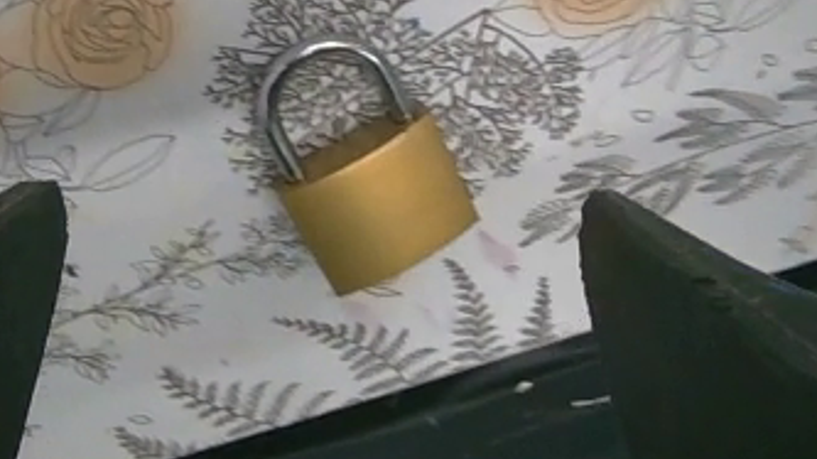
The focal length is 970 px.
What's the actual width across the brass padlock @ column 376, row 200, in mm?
35 millimeters
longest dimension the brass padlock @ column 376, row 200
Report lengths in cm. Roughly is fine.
5 centimeters
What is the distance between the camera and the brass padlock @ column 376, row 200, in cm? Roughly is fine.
20 centimeters
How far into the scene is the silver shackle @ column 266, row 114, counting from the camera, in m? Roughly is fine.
0.20 meters
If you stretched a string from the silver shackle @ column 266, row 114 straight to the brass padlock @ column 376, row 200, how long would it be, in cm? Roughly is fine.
3 centimeters
